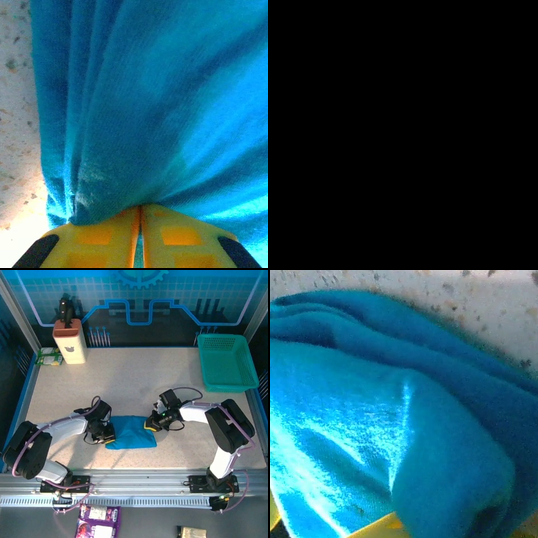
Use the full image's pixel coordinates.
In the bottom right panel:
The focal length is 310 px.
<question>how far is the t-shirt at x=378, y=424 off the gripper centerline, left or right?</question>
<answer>15 mm to the left</answer>
